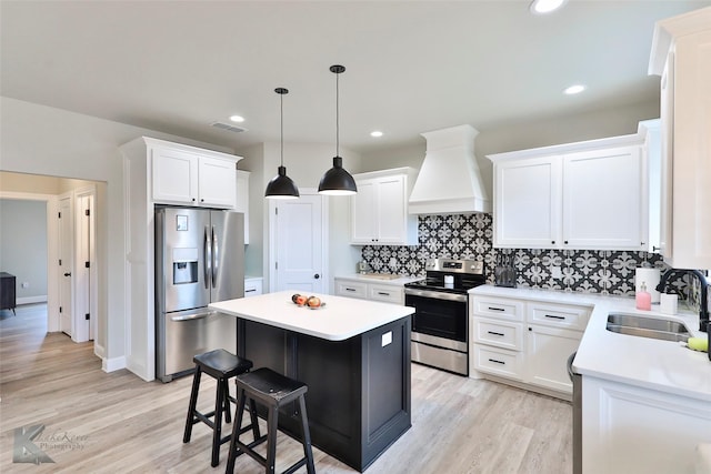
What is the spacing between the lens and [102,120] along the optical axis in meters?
3.72

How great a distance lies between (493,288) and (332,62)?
2.76 m

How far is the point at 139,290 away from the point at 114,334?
66cm

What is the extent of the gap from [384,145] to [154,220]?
10.1ft

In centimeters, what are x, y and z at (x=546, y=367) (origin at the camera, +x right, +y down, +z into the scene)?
(177, 122, 317)

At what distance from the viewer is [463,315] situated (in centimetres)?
365

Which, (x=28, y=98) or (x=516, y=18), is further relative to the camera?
(x=28, y=98)

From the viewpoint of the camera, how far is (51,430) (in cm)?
265

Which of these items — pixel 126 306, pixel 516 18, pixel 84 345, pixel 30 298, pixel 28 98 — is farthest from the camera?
pixel 30 298

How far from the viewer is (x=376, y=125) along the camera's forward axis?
4.00 m

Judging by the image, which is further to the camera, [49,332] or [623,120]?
[49,332]

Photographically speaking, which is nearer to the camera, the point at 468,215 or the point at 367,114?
the point at 367,114

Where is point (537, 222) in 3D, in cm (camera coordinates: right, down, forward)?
(187, -15, 351)

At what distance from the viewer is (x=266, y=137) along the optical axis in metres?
4.42

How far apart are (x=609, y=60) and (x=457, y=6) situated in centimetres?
139

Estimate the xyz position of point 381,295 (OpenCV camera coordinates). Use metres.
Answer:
(0.33, 0.75, 4.37)

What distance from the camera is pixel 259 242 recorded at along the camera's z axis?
15.5 feet

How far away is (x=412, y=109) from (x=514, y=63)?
111 centimetres

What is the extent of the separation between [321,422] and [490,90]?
9.97 feet

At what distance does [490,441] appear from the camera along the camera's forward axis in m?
2.51

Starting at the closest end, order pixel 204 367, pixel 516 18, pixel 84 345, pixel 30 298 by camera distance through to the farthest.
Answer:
1. pixel 516 18
2. pixel 204 367
3. pixel 84 345
4. pixel 30 298

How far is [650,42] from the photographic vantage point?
88.0 inches

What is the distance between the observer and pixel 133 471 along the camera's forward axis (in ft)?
7.18
